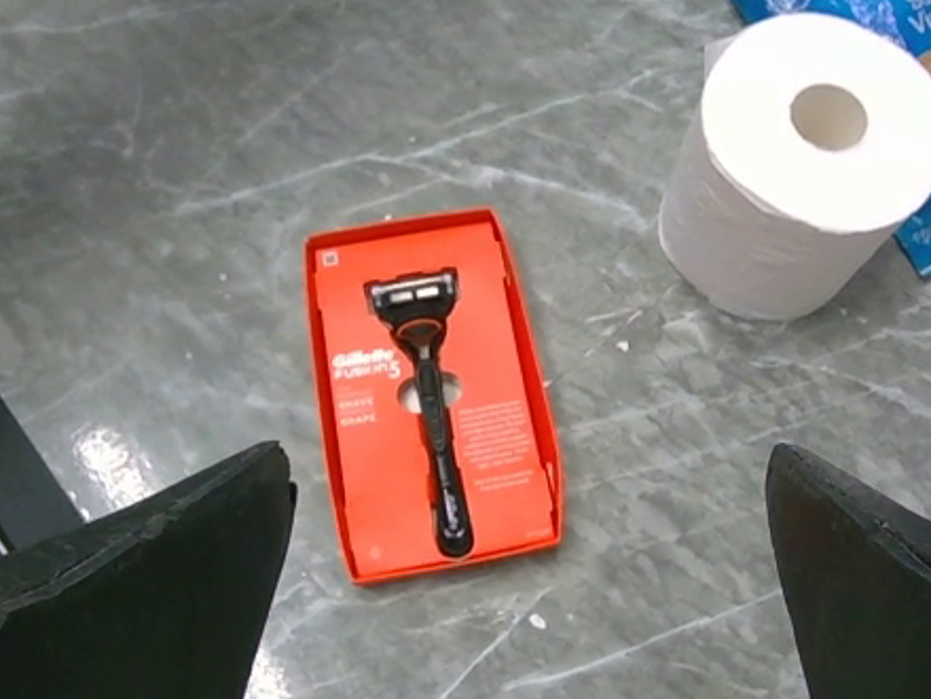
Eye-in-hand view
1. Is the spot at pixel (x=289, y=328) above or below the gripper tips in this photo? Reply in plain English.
In the photo, the spot at pixel (x=289, y=328) is above the gripper tips.
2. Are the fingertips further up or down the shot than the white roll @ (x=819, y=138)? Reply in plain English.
The fingertips are further down in the shot.
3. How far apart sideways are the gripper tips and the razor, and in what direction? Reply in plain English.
For the razor: 6.5 cm to the left.
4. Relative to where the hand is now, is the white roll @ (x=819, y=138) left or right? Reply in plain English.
right
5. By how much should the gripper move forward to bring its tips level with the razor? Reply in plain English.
The razor: 20.2 cm.
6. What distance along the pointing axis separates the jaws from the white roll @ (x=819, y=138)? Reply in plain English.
23.9 cm from the fingertips.
